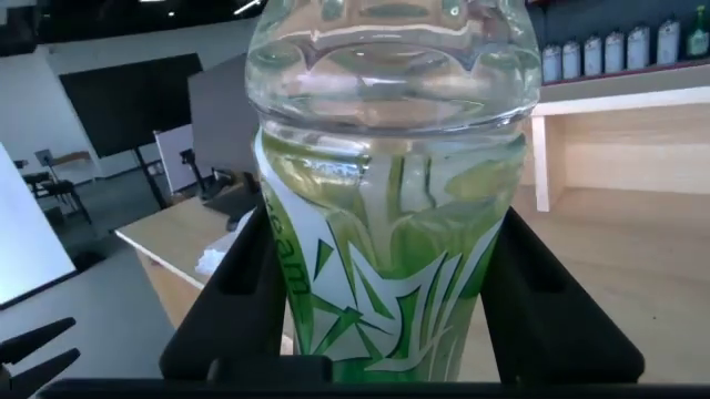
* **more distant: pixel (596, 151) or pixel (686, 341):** pixel (596, 151)
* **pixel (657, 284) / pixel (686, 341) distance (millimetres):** 81
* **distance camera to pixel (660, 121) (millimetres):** 494
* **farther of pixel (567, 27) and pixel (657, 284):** pixel (567, 27)
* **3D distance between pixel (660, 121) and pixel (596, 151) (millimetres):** 88
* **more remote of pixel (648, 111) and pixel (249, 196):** pixel (249, 196)
